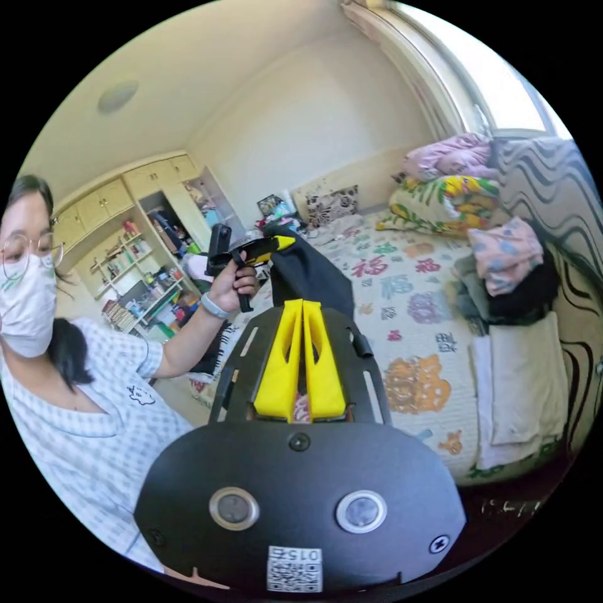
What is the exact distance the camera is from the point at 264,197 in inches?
92.87

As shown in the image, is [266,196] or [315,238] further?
[266,196]

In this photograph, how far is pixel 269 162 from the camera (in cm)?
197.3

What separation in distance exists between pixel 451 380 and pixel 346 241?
4.323 feet

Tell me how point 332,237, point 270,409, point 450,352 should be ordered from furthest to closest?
point 332,237 > point 450,352 > point 270,409

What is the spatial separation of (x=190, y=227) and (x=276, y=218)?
4.645 feet

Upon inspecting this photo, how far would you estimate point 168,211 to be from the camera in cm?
213.0

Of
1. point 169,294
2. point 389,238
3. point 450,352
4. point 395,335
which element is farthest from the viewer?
point 169,294

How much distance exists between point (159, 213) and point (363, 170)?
2.99 metres

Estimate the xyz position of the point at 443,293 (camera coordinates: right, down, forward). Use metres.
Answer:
(0.538, -0.049, 0.535)

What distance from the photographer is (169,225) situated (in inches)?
84.05

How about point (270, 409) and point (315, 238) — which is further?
point (315, 238)

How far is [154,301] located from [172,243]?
87.8 centimetres

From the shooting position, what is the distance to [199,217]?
7.930ft

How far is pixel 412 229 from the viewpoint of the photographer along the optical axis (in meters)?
1.03

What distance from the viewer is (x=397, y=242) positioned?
99.3cm

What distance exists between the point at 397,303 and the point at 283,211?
2048 mm

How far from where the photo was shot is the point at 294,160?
1872mm

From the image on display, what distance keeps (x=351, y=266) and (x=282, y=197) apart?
183.7cm

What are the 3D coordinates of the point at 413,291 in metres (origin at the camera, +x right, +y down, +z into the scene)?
(0.453, -0.063, 0.625)

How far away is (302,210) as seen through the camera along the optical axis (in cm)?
217.9

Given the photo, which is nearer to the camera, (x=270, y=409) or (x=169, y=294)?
(x=270, y=409)

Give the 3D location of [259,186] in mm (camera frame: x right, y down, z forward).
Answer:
(-628, -1808, 2265)
